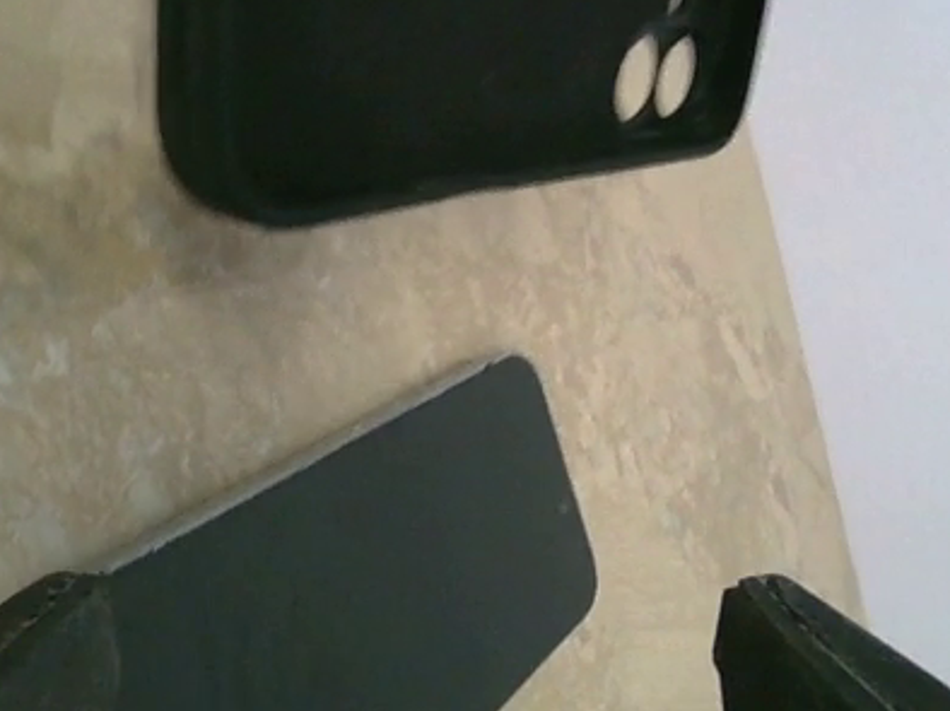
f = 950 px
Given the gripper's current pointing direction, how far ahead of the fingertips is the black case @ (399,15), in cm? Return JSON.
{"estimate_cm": 7.0}

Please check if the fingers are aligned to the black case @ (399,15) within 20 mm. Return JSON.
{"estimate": false}

